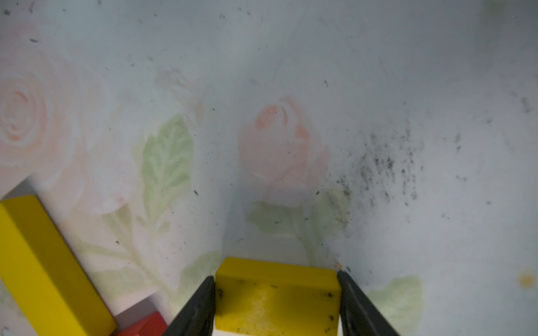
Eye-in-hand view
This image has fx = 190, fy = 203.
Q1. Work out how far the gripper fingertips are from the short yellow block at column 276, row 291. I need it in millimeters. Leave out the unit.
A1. 12

